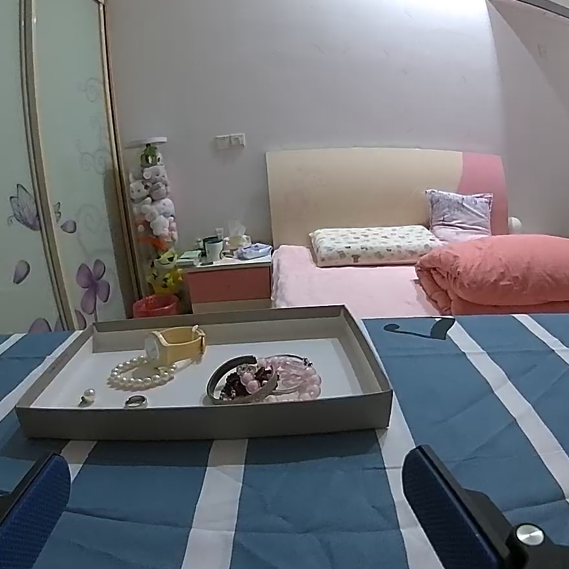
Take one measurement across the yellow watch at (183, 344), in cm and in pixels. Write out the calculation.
Actual size ≈ 6.9 cm
Endpoints: (145, 351), (206, 340)
Apparent size = √((206 − 145)² + (351 − 340)²) = 62 px
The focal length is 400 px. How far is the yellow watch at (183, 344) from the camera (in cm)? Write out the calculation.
Depth = focal length × actual size / apparent size = 400 × 6.9 / 62 = 44.5 cm
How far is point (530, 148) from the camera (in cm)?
185.0
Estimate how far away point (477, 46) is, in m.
1.653
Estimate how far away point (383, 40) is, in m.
1.759
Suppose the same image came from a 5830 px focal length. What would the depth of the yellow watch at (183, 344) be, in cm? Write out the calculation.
Depth = focal length × actual size / apparent size = 5830 × 6.9 / 62 = 648.8 cm
